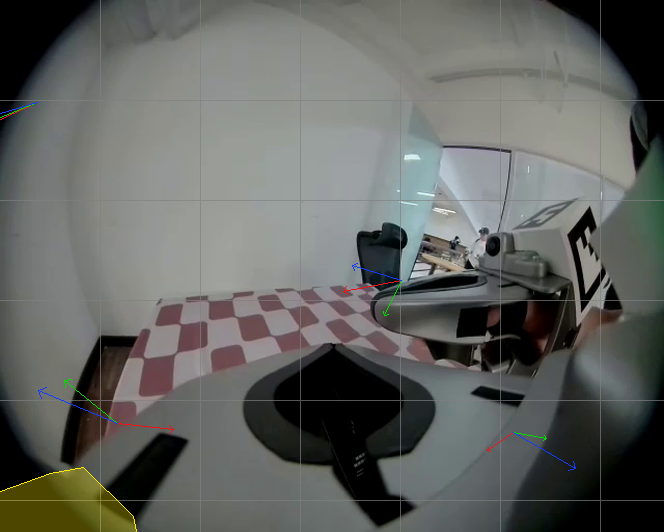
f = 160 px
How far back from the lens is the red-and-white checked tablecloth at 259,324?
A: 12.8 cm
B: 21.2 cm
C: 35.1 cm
C
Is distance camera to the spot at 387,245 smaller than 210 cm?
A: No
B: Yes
B
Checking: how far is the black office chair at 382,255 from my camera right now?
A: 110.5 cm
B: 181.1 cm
A
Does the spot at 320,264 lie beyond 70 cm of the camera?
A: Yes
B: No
A
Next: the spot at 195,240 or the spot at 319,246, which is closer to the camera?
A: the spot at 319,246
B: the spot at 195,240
B
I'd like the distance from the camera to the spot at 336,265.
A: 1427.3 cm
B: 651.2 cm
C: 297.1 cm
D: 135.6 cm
D
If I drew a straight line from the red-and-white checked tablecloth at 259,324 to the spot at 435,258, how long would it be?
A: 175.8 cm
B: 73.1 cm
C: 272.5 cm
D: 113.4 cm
C
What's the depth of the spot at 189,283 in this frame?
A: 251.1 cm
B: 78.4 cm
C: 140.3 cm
B
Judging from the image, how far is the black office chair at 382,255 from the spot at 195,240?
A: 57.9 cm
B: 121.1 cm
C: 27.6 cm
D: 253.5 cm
B
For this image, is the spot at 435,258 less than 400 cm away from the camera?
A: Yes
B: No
A
